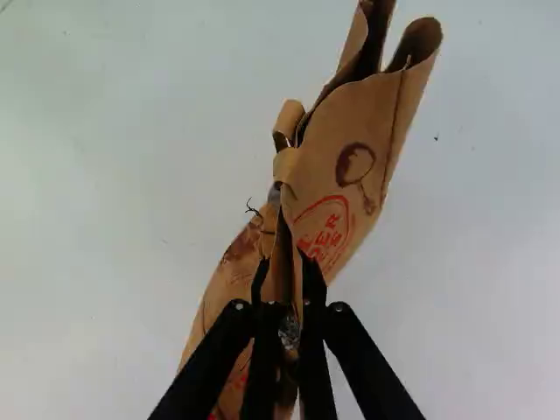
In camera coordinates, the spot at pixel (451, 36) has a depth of 46.2 centimetres.
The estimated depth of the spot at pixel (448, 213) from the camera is 42.3 centimetres.
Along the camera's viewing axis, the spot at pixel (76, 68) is 43.4 centimetres out.
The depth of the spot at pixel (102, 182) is 41.3 centimetres.
